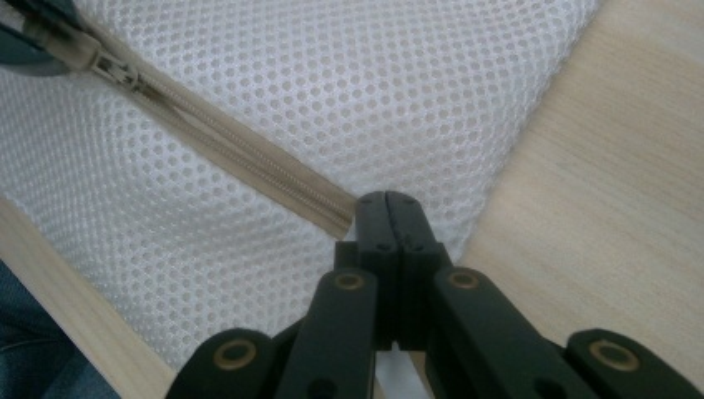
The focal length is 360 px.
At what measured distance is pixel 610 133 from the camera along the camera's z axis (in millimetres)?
109

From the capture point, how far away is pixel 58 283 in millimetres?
131

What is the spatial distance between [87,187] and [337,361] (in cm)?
12.7

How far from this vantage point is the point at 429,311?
0.070 metres

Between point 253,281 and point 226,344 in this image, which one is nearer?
point 226,344

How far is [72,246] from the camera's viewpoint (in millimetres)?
130

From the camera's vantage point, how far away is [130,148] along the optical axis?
0.125m

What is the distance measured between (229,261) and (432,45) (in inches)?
3.69

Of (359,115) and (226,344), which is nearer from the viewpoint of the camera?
(226,344)

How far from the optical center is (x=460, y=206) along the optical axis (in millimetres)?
97

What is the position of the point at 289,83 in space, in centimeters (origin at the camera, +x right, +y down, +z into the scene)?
(-2.1, -3.9, 12.3)

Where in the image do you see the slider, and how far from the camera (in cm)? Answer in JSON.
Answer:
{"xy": [117, 70], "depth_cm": 12.8}

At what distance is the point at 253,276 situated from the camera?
98 mm

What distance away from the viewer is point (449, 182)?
0.095 metres

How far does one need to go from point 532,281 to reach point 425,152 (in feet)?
0.165

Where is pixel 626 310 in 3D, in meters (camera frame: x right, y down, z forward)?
(0.076, 0.031, 0.099)

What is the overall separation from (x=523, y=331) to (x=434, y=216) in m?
0.044

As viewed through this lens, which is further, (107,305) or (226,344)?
(107,305)

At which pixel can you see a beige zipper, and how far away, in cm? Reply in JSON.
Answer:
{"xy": [241, 163], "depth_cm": 10.2}
